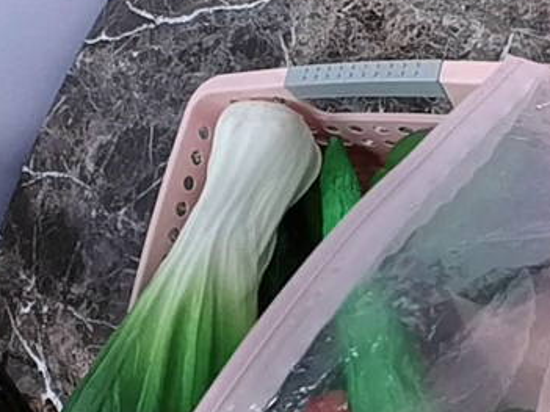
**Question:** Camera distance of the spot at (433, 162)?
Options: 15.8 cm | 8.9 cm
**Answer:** 15.8 cm

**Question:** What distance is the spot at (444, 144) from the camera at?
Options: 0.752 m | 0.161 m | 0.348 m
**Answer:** 0.161 m

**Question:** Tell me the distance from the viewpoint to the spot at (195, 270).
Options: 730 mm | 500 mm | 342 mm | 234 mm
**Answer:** 234 mm

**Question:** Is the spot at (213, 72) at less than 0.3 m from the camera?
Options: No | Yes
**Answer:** No

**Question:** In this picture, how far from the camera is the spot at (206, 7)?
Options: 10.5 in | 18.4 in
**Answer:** 18.4 in

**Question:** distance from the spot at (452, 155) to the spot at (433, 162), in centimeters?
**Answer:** 0.7 cm

